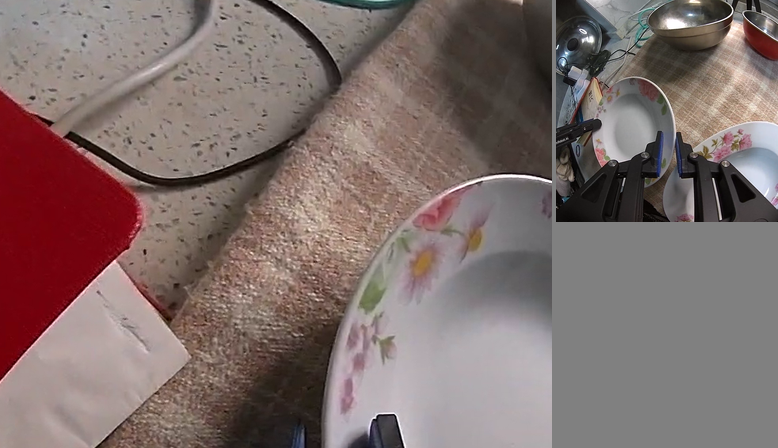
Depth-wise, of the plaid cloth located at column 372, row 150 and the surface at column 428, row 300, the nearer is the surface at column 428, row 300.
The picture puts the surface at column 102, row 225 at a depth of 3.5 inches.
distance from the surface at column 60, row 433 to the plaid cloth located at column 372, row 150 is roughly 5.6 inches
Taking depth into account, the surface at column 428, row 300 and the surface at column 296, row 306 are 1.6 inches apart.
The surface at column 529, row 153 has a depth from the camera of 8.3 inches.
When the surface at column 60, row 433 and the surface at column 296, row 306 are compared by distance to the camera, the closer is the surface at column 60, row 433.
Of the two, the surface at column 296, row 340 and the surface at column 289, row 45, the farther is the surface at column 289, row 45.
The surface at column 289, row 45 lies at a distance from the surface at column 529, row 153 of about 5.1 inches.
